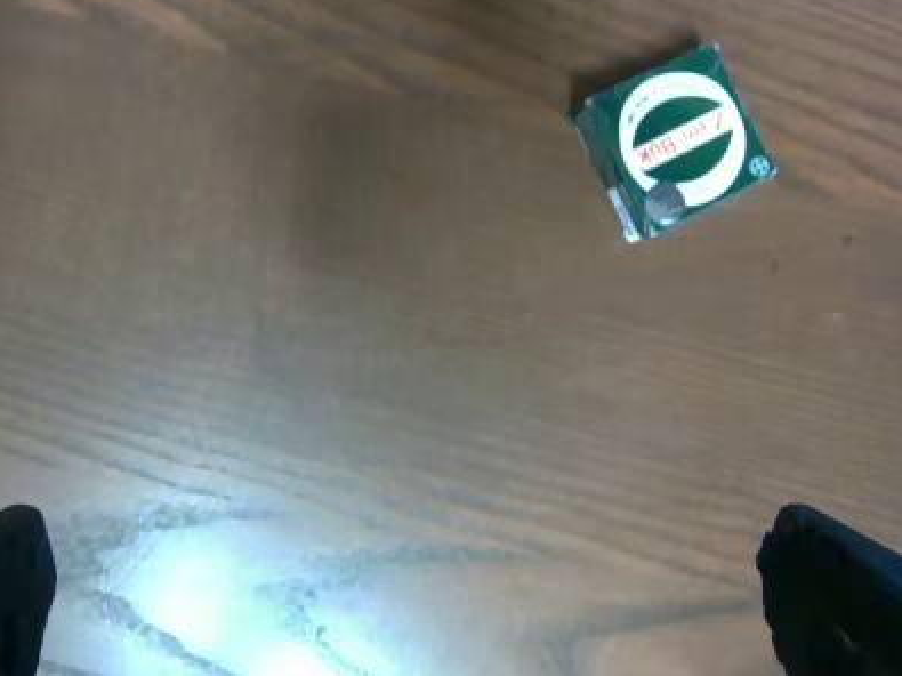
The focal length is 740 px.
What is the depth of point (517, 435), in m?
0.315
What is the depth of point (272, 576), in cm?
30.1
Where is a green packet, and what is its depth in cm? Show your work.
Pixel: (677, 151)
Endpoints: (601, 176), (743, 108)
Size in pixels = sqrt((743 - 601)**2 + (176 - 108)**2) = 157 px
Actual size ~ 6.5 cm
Distance from the camera = focal length * actual size / size in pixels = 740 * 6.5 / 157 = 30.6 cm
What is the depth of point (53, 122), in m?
0.303
